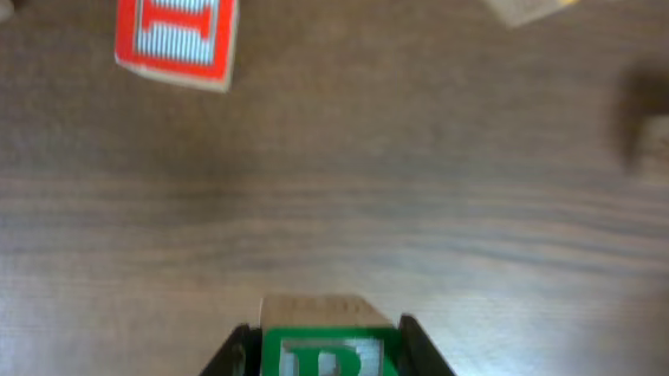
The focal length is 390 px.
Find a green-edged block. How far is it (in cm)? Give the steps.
Location: (329, 365)
Endpoints: (261, 374), (397, 374)
Span in pixels = 397 - 261 = 136 px
True span ≈ 2.6 cm
Distance = focal length × true span / span in pixels = 390 × 2.6 / 136 = 7.5 cm
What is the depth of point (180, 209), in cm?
14.8
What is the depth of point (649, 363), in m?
0.203
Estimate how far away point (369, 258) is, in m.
0.165
